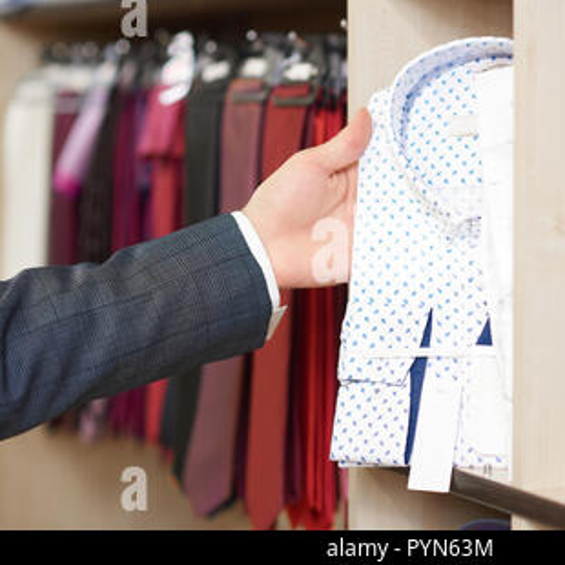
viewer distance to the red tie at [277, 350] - 8 ft
